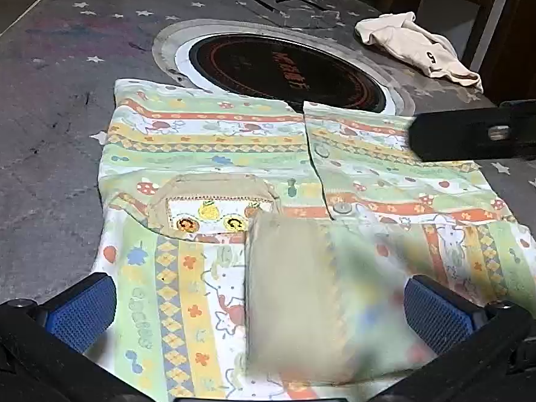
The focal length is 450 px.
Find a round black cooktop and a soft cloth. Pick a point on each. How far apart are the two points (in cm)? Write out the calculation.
Round black cooktop: at (259, 66), depth ≈ 52.9 cm
Soft cloth: at (397, 33), depth ≈ 67.5 cm
Gap across the image ≈ 23.9 cm
Depth gap = 67.5 − 52.9 = 14.6 cm
Distance = √(gap across the image² + depth gap²) = √(23.9² + 14.6²) = 28.0 cm
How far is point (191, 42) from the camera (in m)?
0.540
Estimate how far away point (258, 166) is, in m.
0.326
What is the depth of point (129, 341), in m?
0.175
